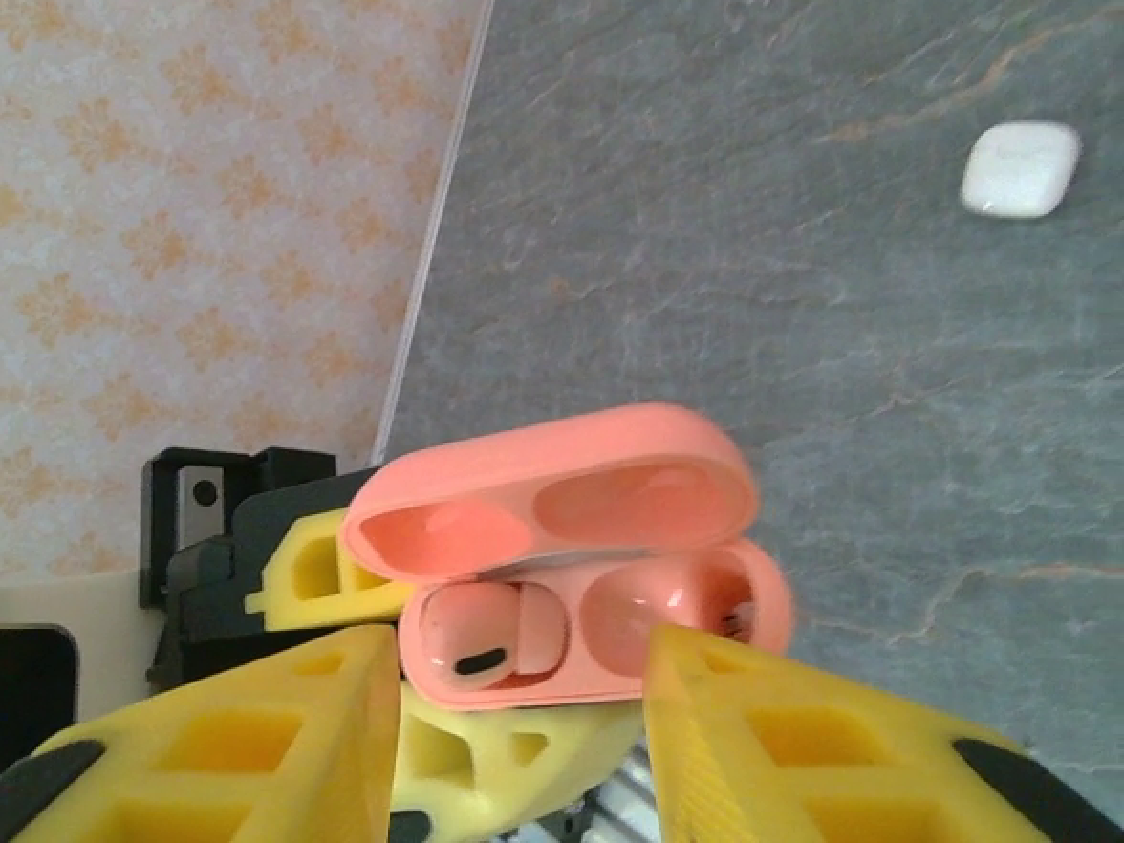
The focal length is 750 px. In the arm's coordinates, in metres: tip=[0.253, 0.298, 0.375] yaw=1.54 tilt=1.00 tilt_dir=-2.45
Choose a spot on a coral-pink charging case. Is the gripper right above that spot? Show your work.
Coral-pink charging case: pixel (570, 559)
Going straight down, the gripper lands at: (605, 647)
Error right in the image ≈ -0.004 m
Error up in the image ≈ 0.012 m
Image right, in the arm's axes = (cos(yaw), sin(yaw)) = (cos(1.54), sin(1.54)) = (0.031, 1.000)
Image up, in the arm's axes = (-sin(yaw), cos(yaw)) = (-1.000, 0.031)
Move = error right × image right + error up × image up = -0.004 × (0.031, 1.000) + 0.012 × (-1.000, 0.031) = (-0.012, -0.004) m
Goal = tip + move = (0.253, 0.298) + (-0.012, -0.004) = (0.241, 0.294) m
Distance to move = √((-0.012)² + (-0.004)²) = 0.013 m
Lined up (within 0.02 m)? 0.013 < 0.02, so yes
